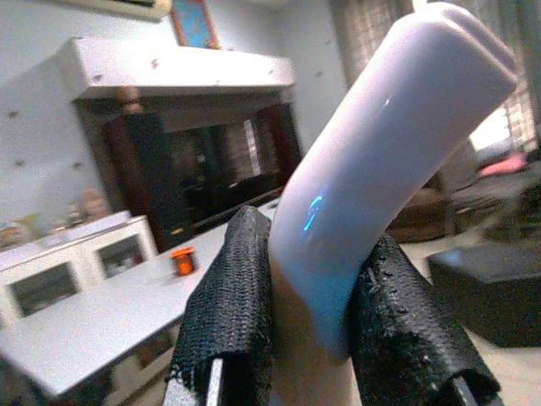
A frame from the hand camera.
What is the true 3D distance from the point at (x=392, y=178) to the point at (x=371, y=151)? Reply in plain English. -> The distance from the point at (x=392, y=178) to the point at (x=371, y=151) is 0.3 inches.
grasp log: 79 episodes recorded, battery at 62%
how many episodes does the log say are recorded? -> The log says 79 episodes are recorded.
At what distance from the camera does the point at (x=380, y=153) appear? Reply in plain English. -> The point at (x=380, y=153) sits 2.5 inches from the camera.
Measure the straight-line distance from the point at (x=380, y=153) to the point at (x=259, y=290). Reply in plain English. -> The distance from the point at (x=380, y=153) to the point at (x=259, y=290) is 1.3 inches.
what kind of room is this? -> living room
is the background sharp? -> no, it's blurry
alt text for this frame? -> Black gripper fingers hold a smooth, white, curved object in front of a blurry room.
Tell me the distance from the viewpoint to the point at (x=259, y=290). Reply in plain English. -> As far as I can tell, the point at (x=259, y=290) is 2.4 inches from the camera.
